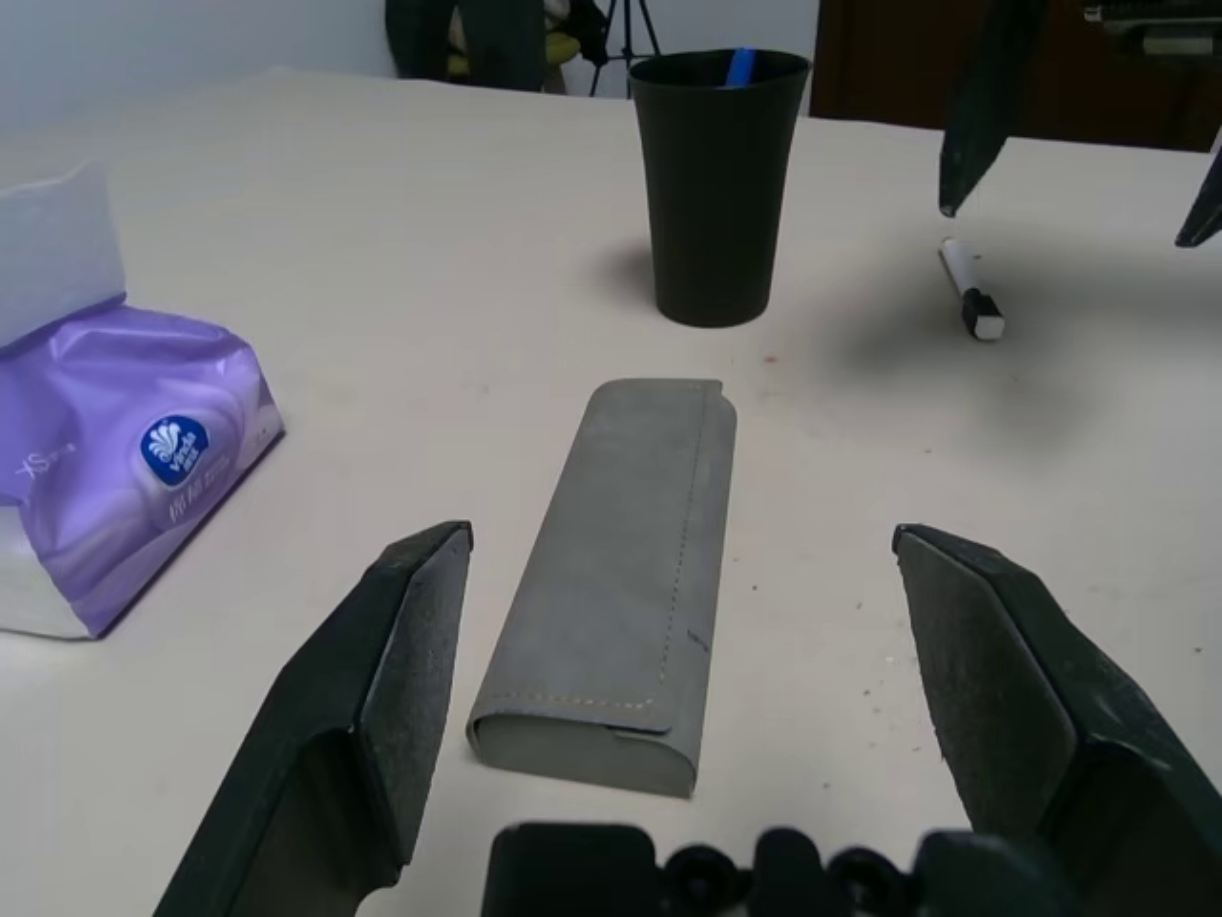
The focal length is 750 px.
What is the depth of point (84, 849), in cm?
18.6
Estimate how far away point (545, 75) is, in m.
1.581
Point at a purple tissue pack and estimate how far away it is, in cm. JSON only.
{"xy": [138, 411], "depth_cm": 25.5}
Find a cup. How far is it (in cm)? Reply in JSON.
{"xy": [715, 138], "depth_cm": 31.3}
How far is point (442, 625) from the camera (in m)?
0.105
